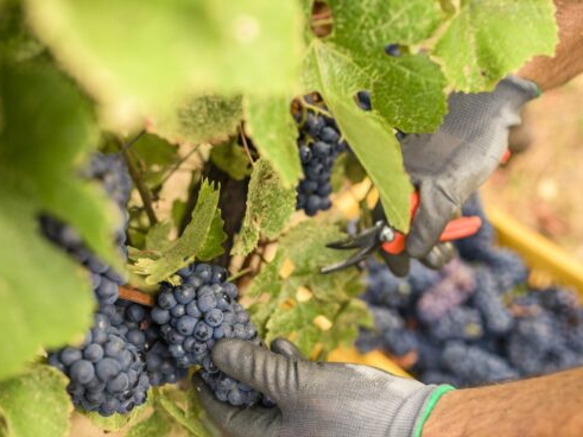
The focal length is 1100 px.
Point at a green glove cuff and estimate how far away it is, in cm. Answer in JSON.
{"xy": [419, 428], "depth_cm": 89.7}
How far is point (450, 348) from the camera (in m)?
1.35
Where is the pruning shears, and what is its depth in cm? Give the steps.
Location: (394, 238)
Opposite edges: (322, 268), (479, 217)
Size in the image = sqrt((479 - 322)^2 + (268 - 217)^2) = 165 px
Actual size: about 14.6 cm
Depth = focal length * actual size / size in the image = 1100 * 14.6 / 165 = 97.3 cm
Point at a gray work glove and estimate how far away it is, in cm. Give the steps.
Location: (316, 405)
Opposite edges: (195, 381), (416, 422)
Size in the image = sqrt((416 - 195)^2 + (422 - 381)^2) = 225 px
Actual size: about 18.6 cm
Depth = focal length * actual size / size in the image = 1100 * 18.6 / 225 = 90.9 cm
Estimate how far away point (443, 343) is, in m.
1.39
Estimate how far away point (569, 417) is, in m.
0.81
